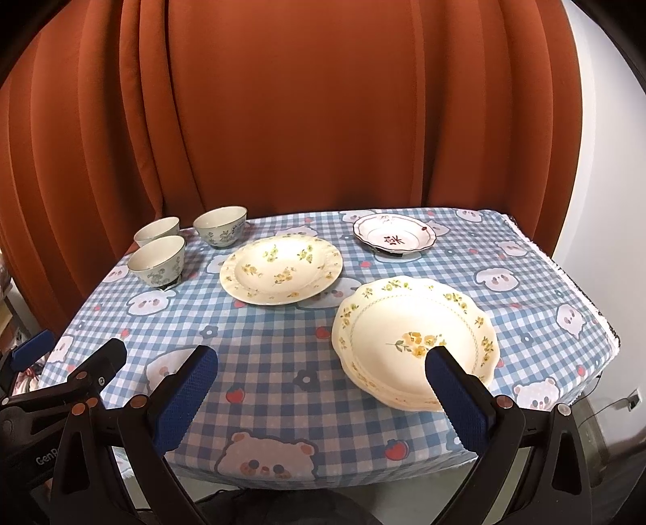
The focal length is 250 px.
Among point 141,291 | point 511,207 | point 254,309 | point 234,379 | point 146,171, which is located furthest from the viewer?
point 511,207

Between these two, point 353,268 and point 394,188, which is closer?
point 353,268

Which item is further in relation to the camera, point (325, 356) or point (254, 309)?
point (254, 309)

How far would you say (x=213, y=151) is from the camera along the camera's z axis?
21.15 inches

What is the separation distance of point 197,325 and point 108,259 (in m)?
0.574

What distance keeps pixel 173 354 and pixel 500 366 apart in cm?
45.2

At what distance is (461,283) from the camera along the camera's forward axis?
401 millimetres

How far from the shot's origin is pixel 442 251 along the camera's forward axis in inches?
19.52

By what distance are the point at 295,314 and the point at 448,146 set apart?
599 mm

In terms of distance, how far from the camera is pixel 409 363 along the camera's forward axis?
10.58 inches

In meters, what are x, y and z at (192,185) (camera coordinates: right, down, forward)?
(-0.342, -0.207, 0.572)

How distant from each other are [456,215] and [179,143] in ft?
2.533

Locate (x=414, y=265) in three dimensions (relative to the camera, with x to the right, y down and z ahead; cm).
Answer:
(17.4, 0.4, 45.3)

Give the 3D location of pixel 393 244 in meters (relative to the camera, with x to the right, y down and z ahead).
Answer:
(0.149, -0.040, 0.511)

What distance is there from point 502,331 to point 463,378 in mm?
320

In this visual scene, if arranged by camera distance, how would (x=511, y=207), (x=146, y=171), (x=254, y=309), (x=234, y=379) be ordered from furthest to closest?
(x=511, y=207) > (x=146, y=171) > (x=254, y=309) > (x=234, y=379)

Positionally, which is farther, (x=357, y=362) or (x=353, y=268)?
(x=353, y=268)

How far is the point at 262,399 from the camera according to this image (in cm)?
24.2

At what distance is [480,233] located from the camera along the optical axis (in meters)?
0.569

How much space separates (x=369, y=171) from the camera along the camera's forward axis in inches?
24.13

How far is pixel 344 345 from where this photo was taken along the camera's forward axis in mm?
271

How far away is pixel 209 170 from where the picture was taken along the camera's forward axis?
22.27 inches

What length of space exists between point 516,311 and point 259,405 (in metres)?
0.410
